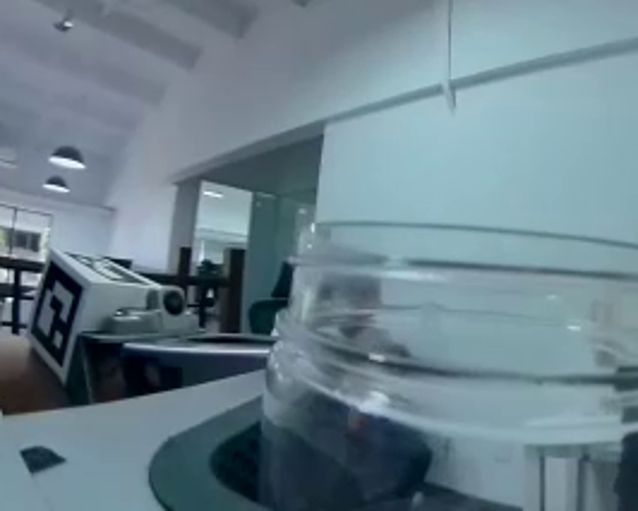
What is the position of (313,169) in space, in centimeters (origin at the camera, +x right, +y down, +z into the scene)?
(-9.0, -89.4, 390.7)

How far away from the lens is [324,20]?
8.791 ft

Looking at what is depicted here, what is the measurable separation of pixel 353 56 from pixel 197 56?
3706mm

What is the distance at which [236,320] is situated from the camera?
3644 millimetres

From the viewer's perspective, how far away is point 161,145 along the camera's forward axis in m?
5.83

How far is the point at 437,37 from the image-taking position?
1744mm

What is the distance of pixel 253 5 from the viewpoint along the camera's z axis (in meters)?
3.64

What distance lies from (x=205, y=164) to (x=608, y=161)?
4102 millimetres

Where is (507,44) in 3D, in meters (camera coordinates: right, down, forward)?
(0.844, -1.032, 1.393)

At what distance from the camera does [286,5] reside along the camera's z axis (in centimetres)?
327.3

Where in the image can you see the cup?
[490, 485]

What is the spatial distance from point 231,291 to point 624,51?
3.52 meters

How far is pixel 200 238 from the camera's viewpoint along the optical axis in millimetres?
6339

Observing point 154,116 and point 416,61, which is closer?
point 416,61

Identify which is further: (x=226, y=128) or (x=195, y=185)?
(x=195, y=185)

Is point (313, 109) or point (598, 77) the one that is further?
point (313, 109)

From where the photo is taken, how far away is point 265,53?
11.257 feet

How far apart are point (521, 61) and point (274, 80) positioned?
7.742ft
